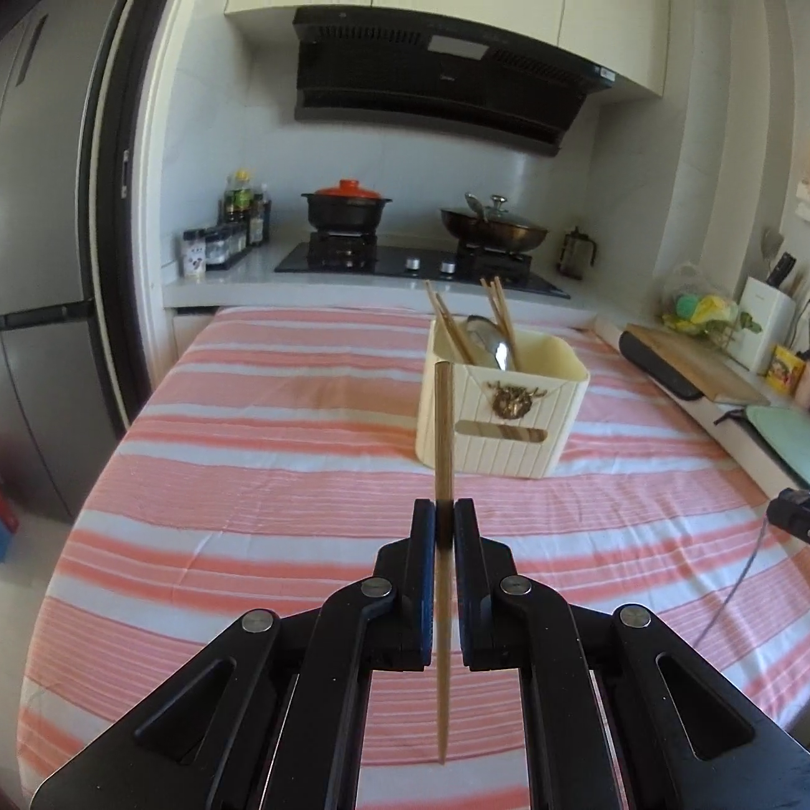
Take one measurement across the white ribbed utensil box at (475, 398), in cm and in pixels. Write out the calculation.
Actual size ≈ 15.6 cm
Edges: (420, 392), (577, 411)
Size in pixels = √((577 − 420)² + (411 − 392)²) = 158 px
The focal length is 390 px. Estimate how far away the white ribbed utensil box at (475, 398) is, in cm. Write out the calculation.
Depth = focal length × actual size / size in pixels = 390 × 15.6 / 158 = 38.5 cm
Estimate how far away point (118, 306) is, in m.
0.569
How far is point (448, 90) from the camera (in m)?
0.852
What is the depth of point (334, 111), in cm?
88.0
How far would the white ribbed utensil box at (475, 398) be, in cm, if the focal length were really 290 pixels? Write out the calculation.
Depth = focal length × actual size / size in pixels = 290 × 15.6 / 158 = 28.6 cm
